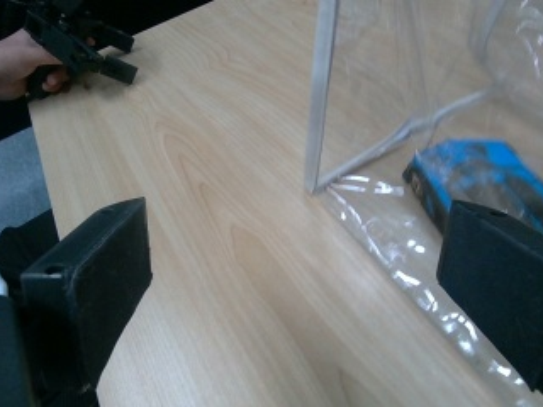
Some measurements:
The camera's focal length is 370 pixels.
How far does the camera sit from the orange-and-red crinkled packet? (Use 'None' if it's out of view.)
None
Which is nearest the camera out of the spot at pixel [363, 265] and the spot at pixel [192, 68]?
Pretty sure it's the spot at pixel [363, 265].
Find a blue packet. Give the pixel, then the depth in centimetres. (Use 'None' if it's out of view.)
[482, 180], 23.9 cm
